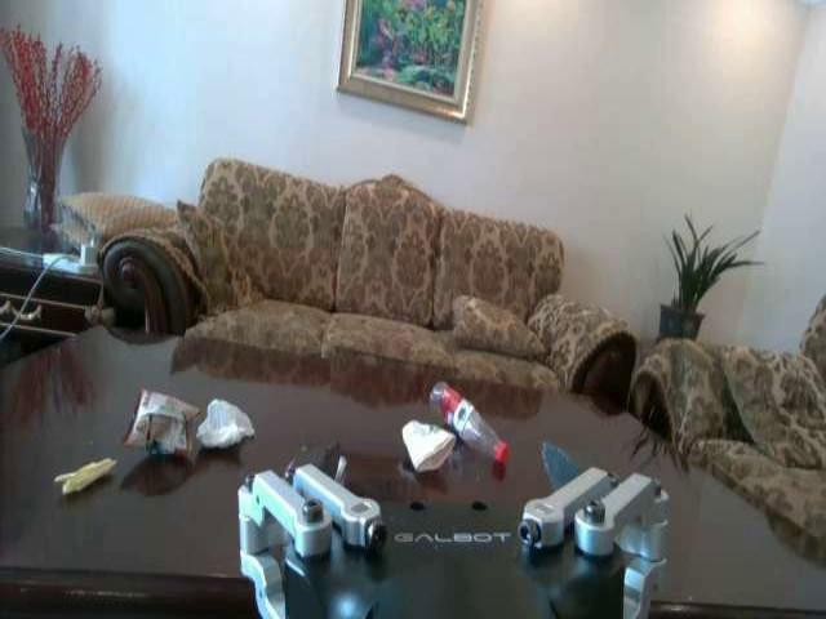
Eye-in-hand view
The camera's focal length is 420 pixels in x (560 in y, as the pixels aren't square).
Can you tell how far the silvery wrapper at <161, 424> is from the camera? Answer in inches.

28.2 in.

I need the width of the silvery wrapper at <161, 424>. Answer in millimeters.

101 mm.

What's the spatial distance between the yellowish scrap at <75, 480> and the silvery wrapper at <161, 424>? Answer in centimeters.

12.6 cm.

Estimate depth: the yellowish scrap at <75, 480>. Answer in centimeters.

62.9 cm.

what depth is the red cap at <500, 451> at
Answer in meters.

0.952 m.

